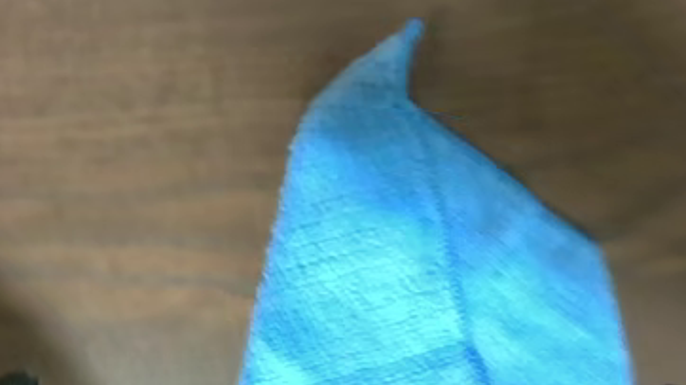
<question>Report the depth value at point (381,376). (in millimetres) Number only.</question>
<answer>242</answer>
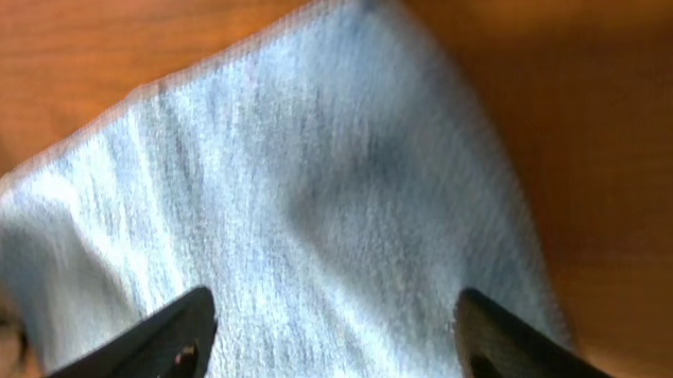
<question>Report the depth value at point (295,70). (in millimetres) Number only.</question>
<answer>113</answer>
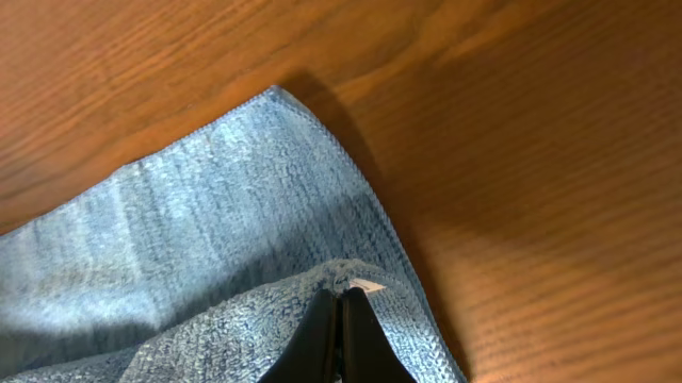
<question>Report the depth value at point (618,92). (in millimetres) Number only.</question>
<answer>136</answer>
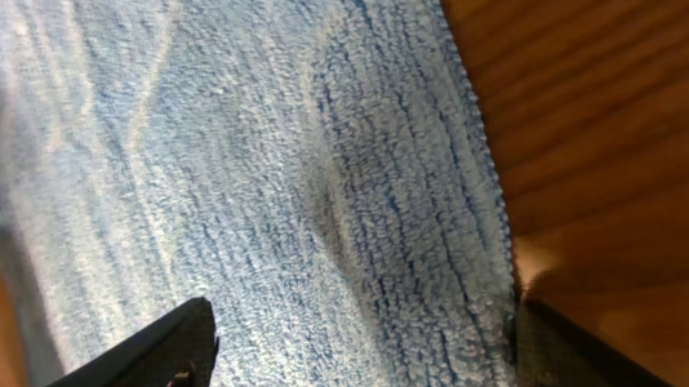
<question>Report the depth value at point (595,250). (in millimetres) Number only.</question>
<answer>81</answer>
